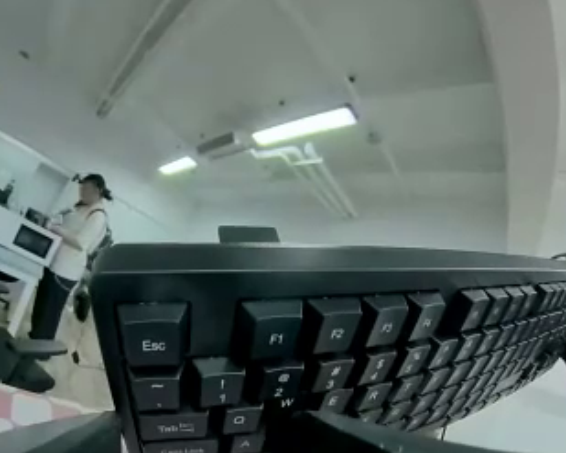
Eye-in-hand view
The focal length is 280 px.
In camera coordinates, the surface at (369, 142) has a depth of 104.8 in.
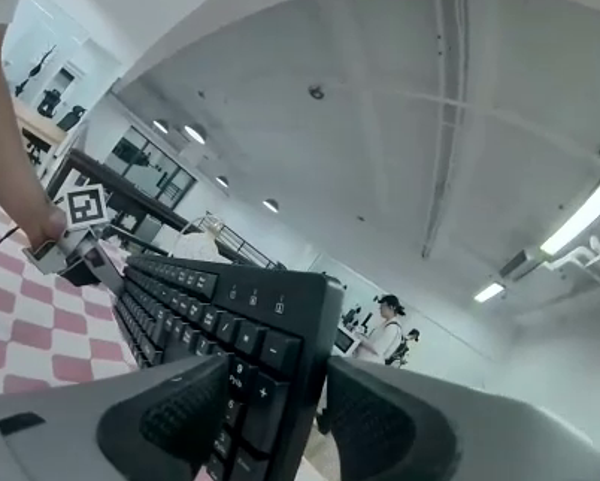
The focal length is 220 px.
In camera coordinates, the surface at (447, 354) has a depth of 182.3 in.
